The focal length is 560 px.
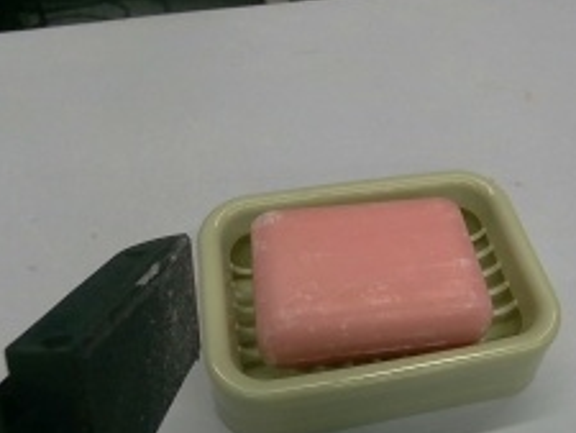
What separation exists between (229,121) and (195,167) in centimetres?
3.5

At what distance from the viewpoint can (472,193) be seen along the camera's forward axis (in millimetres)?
219

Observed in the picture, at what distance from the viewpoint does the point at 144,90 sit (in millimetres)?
311

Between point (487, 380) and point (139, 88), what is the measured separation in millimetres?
233

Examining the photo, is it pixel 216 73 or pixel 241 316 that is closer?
pixel 241 316

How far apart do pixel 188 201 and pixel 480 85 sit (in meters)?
0.174

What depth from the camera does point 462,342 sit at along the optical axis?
17.7 cm

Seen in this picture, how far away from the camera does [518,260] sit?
0.644ft

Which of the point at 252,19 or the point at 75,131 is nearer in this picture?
the point at 75,131

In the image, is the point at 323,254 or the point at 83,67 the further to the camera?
the point at 83,67

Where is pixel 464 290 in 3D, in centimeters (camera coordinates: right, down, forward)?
(5.7, 2.4, 17.4)

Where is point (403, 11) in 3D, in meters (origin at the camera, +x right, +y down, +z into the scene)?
(0.075, -0.132, 0.355)

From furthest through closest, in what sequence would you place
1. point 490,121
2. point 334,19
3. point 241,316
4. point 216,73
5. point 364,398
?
point 334,19, point 216,73, point 490,121, point 241,316, point 364,398

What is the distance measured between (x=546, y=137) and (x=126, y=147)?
214 millimetres

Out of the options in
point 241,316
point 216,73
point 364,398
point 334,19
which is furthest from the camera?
point 334,19

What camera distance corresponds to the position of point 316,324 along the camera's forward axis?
0.172m

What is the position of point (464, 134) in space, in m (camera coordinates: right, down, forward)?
(0.092, -0.043, 0.283)

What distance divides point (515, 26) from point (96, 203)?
270 millimetres

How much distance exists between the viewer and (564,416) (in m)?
0.188

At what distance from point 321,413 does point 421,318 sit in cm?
4.5

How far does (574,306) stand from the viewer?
0.709 ft

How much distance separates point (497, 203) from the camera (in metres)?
0.212

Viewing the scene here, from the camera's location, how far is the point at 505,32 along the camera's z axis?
1.117ft
